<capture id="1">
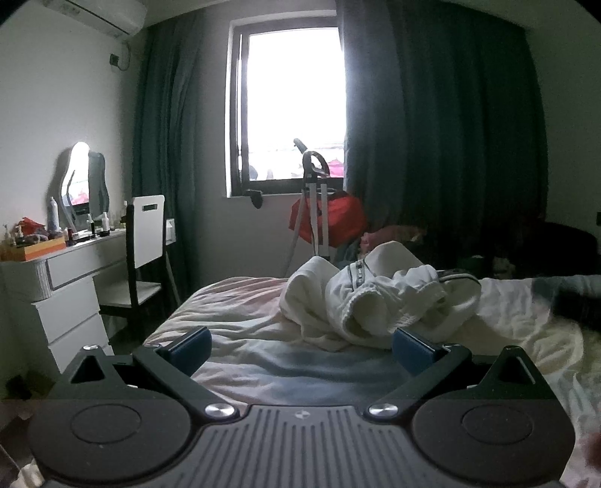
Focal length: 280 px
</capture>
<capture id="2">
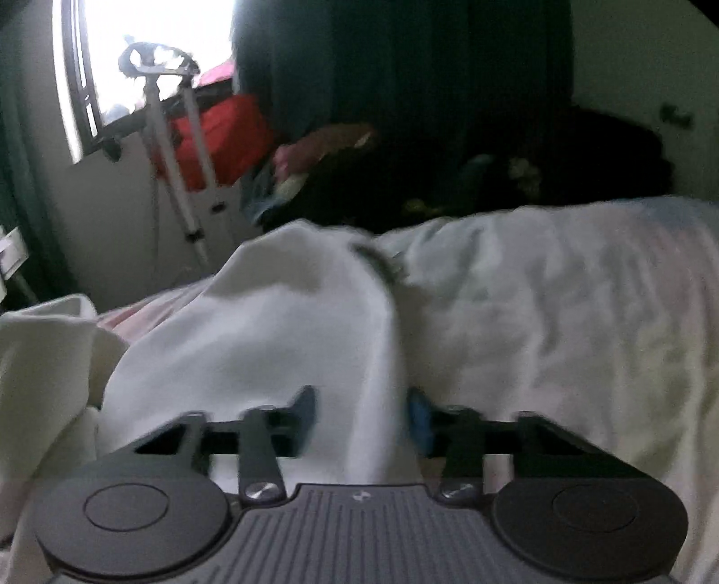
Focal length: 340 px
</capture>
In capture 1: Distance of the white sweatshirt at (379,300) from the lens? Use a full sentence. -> The white sweatshirt at (379,300) is at a depth of 0.44 meters.
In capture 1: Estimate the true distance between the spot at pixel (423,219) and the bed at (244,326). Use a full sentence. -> In the real scene, the spot at pixel (423,219) and the bed at (244,326) are separated by 1.47 meters, point to point.
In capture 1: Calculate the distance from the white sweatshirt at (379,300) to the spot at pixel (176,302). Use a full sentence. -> Going straight from the white sweatshirt at (379,300) to the spot at pixel (176,302) covers 1.73 meters.
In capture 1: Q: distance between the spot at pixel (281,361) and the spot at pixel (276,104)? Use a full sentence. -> Going straight from the spot at pixel (281,361) to the spot at pixel (276,104) covers 1.91 meters.
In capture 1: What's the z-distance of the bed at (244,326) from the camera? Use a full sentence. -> Seen from the camera, the bed at (244,326) lies at a depth of 0.56 meters.
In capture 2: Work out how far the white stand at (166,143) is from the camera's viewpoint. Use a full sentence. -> Along the camera's viewing axis, the white stand at (166,143) is 0.63 meters out.
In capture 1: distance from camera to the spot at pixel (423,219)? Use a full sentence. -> The spot at pixel (423,219) sits 1.66 meters from the camera.
